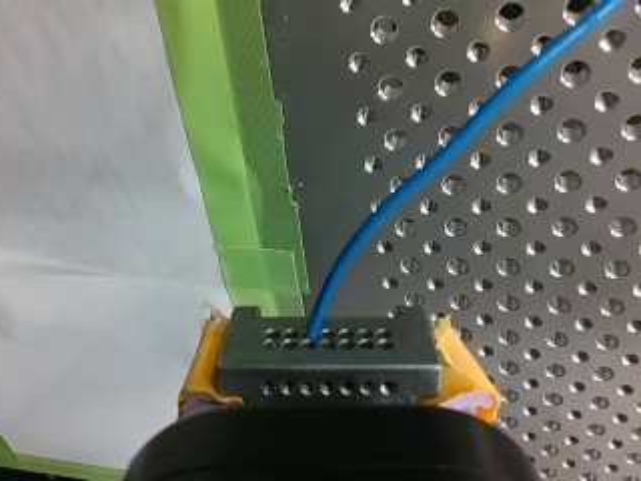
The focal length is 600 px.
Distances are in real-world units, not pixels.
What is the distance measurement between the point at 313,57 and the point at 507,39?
6.6 cm

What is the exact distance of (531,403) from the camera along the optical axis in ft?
0.97

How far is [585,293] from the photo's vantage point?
0.819ft

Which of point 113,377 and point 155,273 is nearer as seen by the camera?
point 155,273

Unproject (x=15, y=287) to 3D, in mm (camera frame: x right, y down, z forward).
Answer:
(-184, 28, 364)

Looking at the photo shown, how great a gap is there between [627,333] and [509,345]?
0.159 ft

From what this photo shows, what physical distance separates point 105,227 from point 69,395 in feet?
0.56

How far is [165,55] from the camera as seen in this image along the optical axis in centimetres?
23.3

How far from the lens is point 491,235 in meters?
0.24

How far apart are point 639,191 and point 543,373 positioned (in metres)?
0.10

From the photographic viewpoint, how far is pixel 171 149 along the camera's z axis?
25.9 cm

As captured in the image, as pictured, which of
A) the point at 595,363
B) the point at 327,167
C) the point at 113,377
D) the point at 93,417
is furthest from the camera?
the point at 93,417

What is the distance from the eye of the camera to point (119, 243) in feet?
1.01

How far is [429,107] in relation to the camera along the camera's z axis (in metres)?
0.22

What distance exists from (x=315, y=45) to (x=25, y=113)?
145 mm

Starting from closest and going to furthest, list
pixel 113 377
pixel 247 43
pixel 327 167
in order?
pixel 247 43, pixel 327 167, pixel 113 377

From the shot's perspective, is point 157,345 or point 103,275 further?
point 157,345

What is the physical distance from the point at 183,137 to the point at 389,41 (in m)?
0.10

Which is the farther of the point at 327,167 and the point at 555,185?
the point at 327,167

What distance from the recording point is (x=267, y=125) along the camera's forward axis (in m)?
0.24

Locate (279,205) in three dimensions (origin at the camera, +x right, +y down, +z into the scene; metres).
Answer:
(-0.018, -0.015, 0.261)

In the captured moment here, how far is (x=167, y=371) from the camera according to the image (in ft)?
1.19

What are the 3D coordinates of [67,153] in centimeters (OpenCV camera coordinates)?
(-11.7, -4.0, 28.1)
